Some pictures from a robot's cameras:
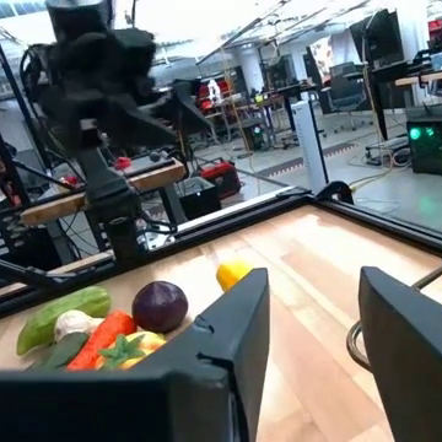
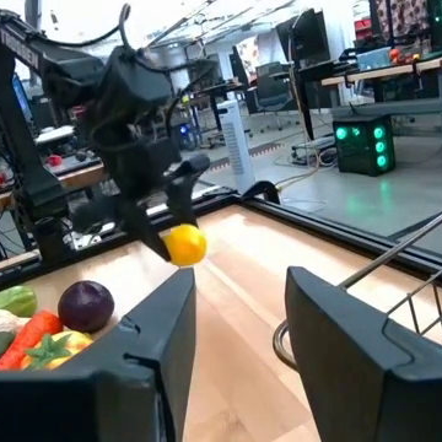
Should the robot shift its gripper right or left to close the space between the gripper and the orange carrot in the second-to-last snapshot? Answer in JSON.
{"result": "left"}
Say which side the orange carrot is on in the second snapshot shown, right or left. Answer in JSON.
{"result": "left"}
